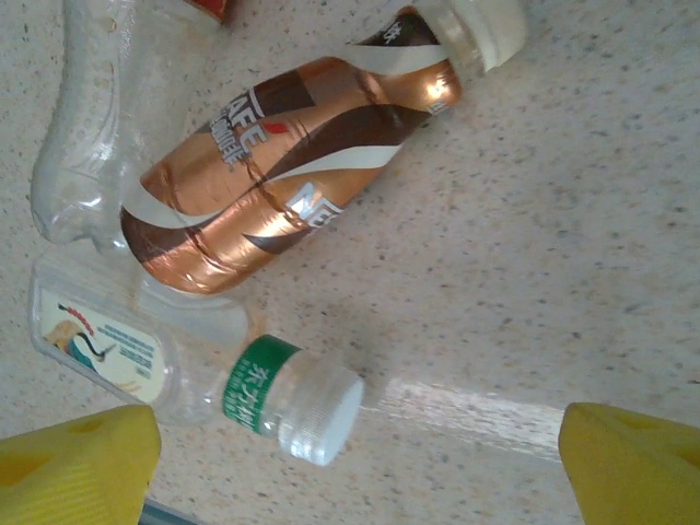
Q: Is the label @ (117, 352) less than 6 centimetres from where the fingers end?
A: no
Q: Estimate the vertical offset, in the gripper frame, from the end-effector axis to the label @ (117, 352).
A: down by 4.1 centimetres
